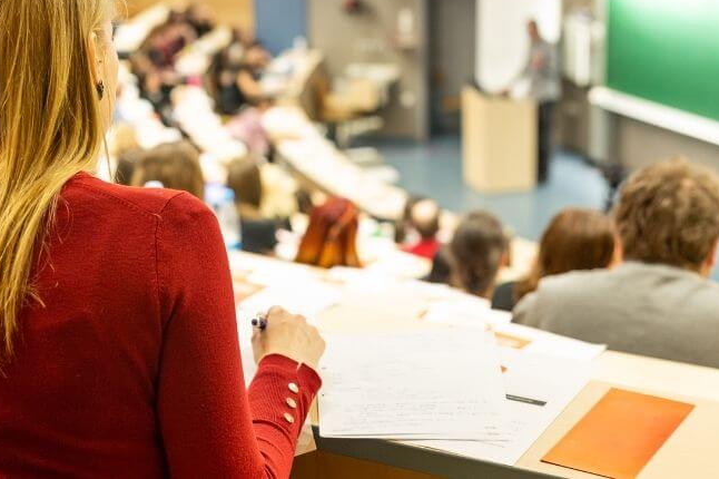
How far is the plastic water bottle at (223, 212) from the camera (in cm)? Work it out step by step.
Edge pixels: (216, 183), (231, 250)
Real size ≈ 25.7 cm
Apparent size = √((231 - 216)² + (250 - 183)²) = 69 px
Focal length ≈ 1210 px
Distance = focal length · real size / apparent size = 1210 · 25.7 / 69 = 450.7 cm
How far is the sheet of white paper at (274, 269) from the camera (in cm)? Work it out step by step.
Edge pixels: (229, 264), (321, 282)
Real size ≈ 19.0 cm
Apparent size = √((321 - 229)² + (282 - 264)²) = 94 px
Distance = focal length · real size / apparent size = 1210 · 19.0 / 94 = 244.6 cm
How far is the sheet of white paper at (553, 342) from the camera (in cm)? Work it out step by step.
Edge pixels: (491, 335), (604, 350)
Real size ≈ 18.4 cm
Apparent size = √((604 - 491)² + (350 - 335)²) = 114 px
Distance = focal length · real size / apparent size = 1210 · 18.4 / 114 = 195.3 cm
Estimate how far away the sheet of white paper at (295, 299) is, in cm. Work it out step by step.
Edge pixels: (241, 301), (338, 300)
Real size ≈ 17.7 cm
Apparent size = √((338 - 241)² + (301 - 300)²) = 97 px
Distance = focal length · real size / apparent size = 1210 · 17.7 / 97 = 220.8 cm
